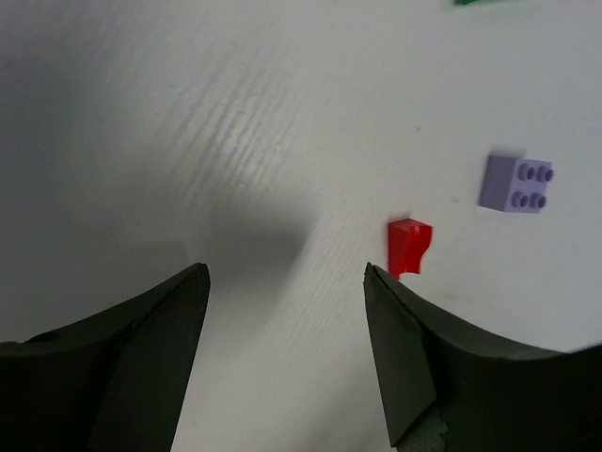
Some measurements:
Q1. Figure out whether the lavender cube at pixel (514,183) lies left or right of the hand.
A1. right

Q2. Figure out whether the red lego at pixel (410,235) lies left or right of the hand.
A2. right

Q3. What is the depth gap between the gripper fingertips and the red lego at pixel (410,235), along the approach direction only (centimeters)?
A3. 4.1 cm

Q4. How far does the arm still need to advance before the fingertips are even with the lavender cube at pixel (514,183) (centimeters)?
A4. 7.4 cm

